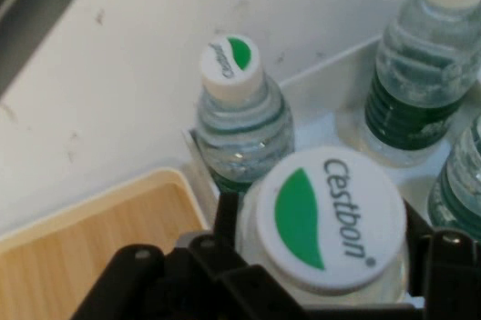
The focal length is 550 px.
- the white-and-green cap width estimate: 40 mm.
- depth of the white-and-green cap: 147 mm.
